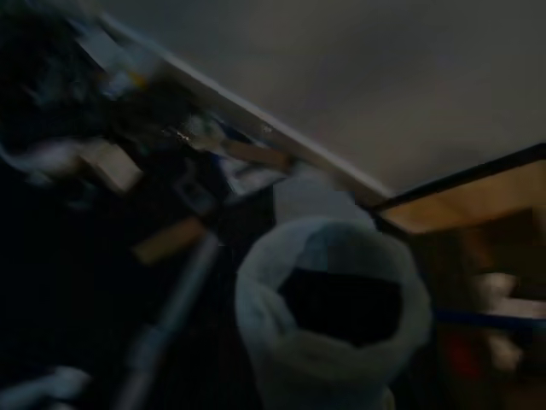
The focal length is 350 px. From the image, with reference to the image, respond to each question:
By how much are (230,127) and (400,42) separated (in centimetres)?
36.5

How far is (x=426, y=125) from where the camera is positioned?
1.770 feet

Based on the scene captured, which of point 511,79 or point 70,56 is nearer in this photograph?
point 511,79

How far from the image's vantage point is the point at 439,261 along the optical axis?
2.377 feet

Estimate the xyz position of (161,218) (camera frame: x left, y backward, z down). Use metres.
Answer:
(0.203, -0.618, 0.027)

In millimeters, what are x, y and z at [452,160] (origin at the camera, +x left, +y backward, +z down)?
(-298, -585, -72)

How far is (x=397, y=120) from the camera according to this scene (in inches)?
21.84

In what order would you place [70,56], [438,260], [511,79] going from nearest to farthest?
[511,79] < [70,56] < [438,260]

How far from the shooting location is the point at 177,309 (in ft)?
1.96

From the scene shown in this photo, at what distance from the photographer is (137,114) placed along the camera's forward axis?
57.5cm

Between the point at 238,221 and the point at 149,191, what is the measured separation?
16.9cm

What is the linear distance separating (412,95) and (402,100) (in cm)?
1.8

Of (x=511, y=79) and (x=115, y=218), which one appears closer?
(x=511, y=79)

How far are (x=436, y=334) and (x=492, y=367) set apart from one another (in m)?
0.13

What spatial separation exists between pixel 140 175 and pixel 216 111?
188mm

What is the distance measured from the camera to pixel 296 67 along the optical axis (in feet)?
1.75

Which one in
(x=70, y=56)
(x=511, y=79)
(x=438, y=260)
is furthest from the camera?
(x=438, y=260)

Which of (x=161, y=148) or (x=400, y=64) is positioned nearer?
(x=400, y=64)

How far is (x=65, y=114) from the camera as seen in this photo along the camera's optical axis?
0.55 meters

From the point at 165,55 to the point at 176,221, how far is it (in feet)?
0.95

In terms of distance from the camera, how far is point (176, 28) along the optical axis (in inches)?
21.67

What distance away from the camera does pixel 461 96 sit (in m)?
0.47

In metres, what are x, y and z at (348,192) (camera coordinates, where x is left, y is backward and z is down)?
(-0.161, -0.777, -0.023)
